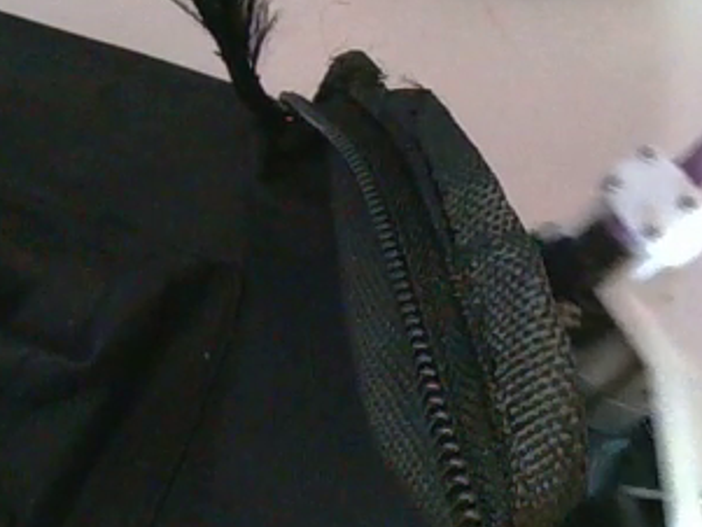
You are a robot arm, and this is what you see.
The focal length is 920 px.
### Compute the norm of the vector from the point at (623, 26) to the point at (448, 521). In centimeters, please. Roughly is fine. Leave out the unit.
38

### Tell me which of the point at (448, 521) and the point at (178, 157) is more distant from the lens.
point at (178, 157)

### which one closer to camera, the point at (448, 462) or the point at (334, 469)?
point at (448, 462)

### If I'm looking through this camera, how far away is the point at (113, 253)? In centimeters, please. Roughly is fine. Leave out the unit.
29

### Which is closer: the point at (446, 518), the point at (623, 26)?
point at (446, 518)

